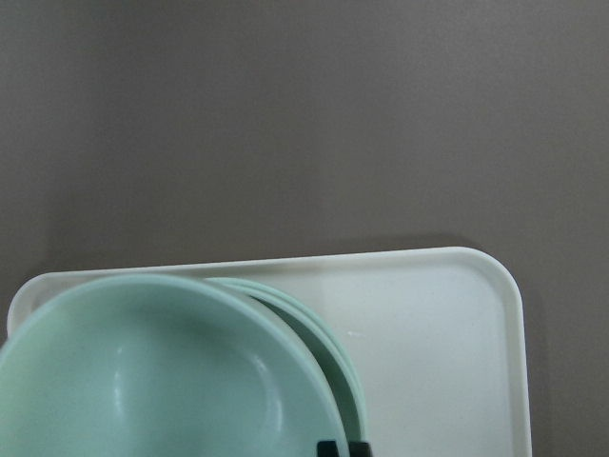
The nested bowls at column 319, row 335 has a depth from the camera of 25 cm.
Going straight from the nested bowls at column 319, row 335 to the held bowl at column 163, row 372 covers 8 cm.
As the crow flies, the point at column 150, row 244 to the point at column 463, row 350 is 20 cm.
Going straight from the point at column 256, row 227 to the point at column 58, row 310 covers 11 cm.
